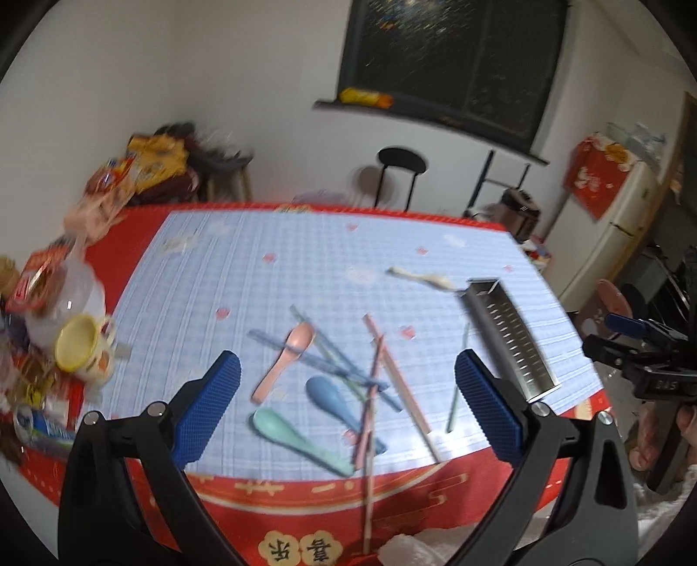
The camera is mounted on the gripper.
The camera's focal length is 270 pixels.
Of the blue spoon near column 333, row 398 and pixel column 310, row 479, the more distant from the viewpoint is the blue spoon near column 333, row 398.
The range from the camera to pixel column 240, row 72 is 90 centimetres.
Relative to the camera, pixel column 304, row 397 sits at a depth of 35 centimetres.
